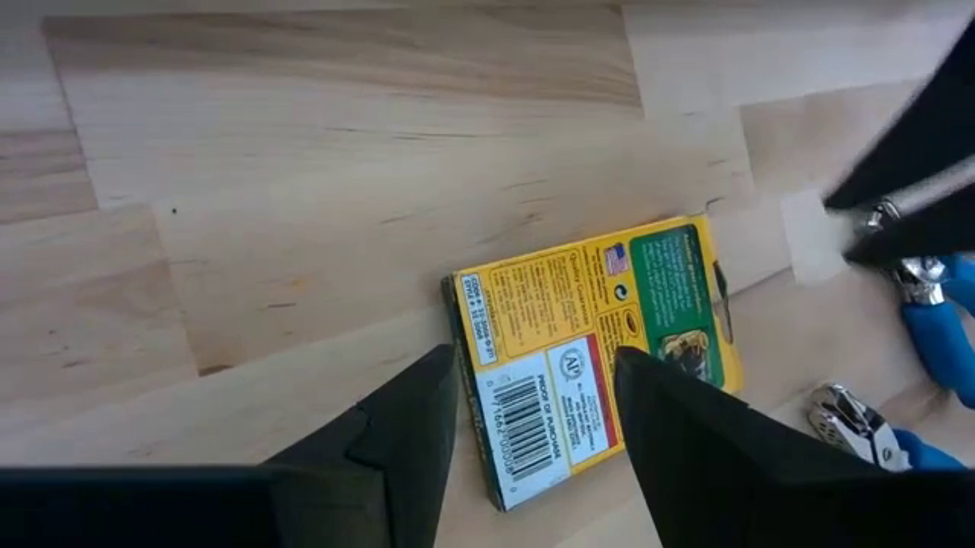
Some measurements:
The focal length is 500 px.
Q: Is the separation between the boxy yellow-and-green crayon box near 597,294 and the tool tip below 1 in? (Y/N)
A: N
